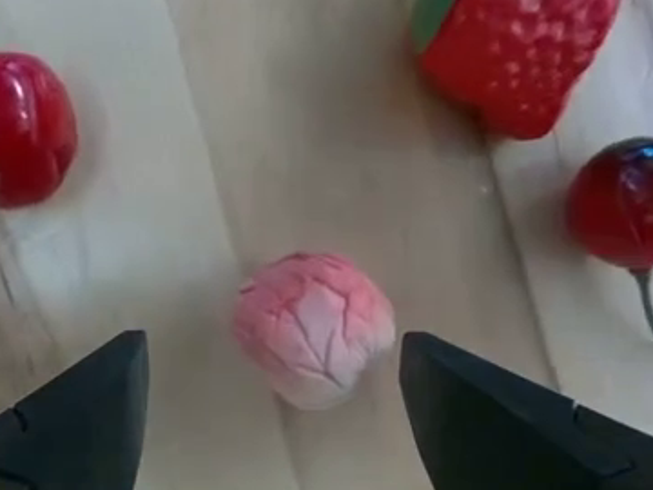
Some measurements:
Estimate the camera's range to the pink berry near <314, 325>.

9.5 cm

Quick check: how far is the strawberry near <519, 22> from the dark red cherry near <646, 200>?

4.0 cm

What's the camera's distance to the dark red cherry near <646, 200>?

11.2 cm

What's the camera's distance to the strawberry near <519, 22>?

9.6 cm

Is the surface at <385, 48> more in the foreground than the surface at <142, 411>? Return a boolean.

False

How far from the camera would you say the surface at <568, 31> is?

9.8 cm

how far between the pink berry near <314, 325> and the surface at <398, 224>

3.5 cm

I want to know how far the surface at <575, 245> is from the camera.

12.8 cm

